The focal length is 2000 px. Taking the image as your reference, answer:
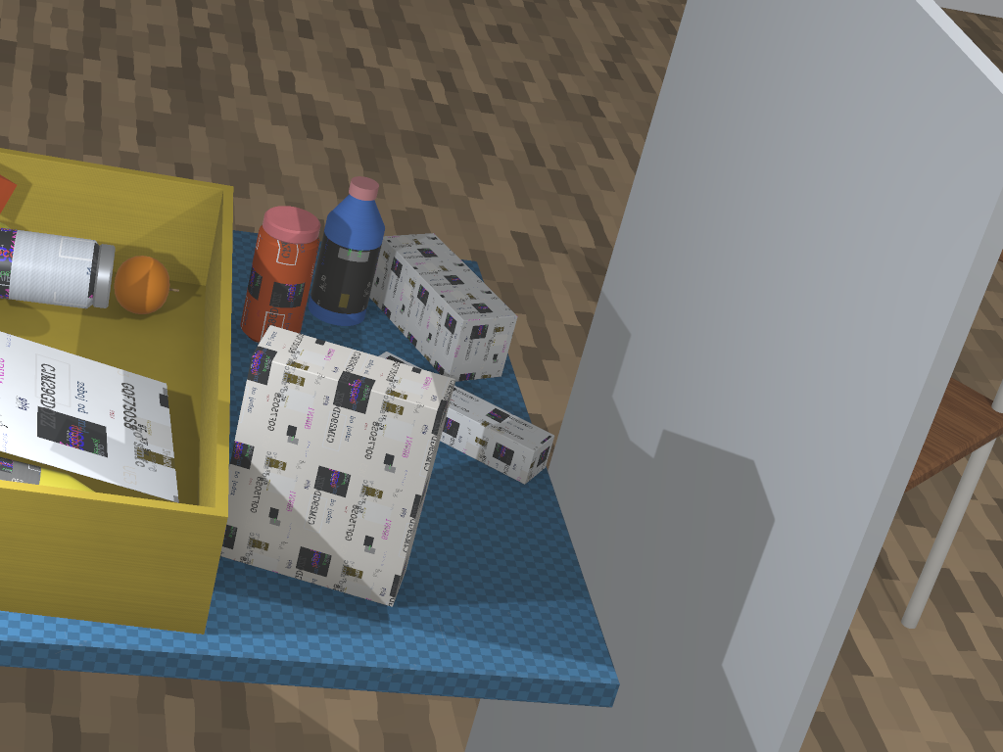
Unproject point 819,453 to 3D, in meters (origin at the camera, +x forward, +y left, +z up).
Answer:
(1.772, -0.282, -0.069)

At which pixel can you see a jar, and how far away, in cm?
(55, 269), 191.0 cm

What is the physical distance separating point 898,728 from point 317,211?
1814 mm

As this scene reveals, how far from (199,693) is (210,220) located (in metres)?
1.071

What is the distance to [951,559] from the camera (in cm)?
378.5

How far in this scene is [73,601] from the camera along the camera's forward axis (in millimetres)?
1616

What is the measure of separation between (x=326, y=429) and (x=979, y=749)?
6.431ft

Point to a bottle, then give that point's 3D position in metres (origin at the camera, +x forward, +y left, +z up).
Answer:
[348,257], at (2.102, 0.161, 0.125)

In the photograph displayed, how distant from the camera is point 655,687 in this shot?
2.097m

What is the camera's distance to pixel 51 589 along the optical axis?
1607mm

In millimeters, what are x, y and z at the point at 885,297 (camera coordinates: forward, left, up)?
(1679, -323, 66)

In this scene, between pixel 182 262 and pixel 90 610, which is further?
pixel 182 262

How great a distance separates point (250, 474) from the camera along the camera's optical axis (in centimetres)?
169.8

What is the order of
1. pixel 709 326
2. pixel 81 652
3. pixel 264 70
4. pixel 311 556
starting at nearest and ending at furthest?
pixel 81 652
pixel 311 556
pixel 709 326
pixel 264 70

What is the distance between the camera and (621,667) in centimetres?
220.5

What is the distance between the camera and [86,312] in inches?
80.20

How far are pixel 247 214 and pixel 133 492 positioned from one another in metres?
2.583

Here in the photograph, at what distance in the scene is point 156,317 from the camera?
2.061 meters

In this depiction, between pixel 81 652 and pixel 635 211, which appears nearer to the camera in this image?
pixel 81 652
